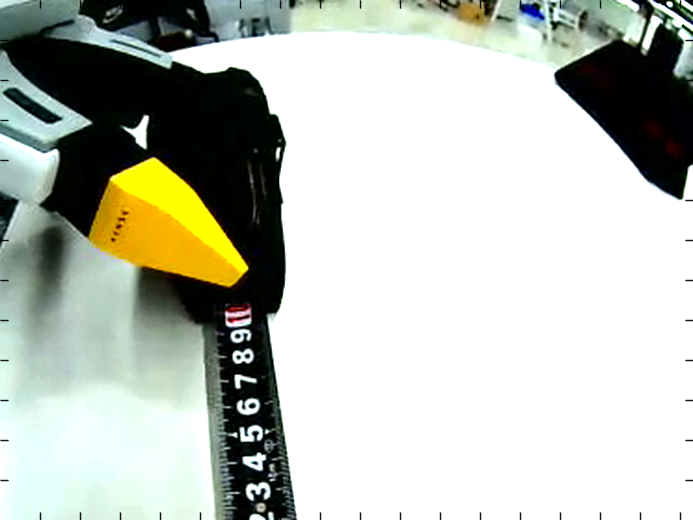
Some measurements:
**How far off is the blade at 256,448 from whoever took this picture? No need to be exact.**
4 inches

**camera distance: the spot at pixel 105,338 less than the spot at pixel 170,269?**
no

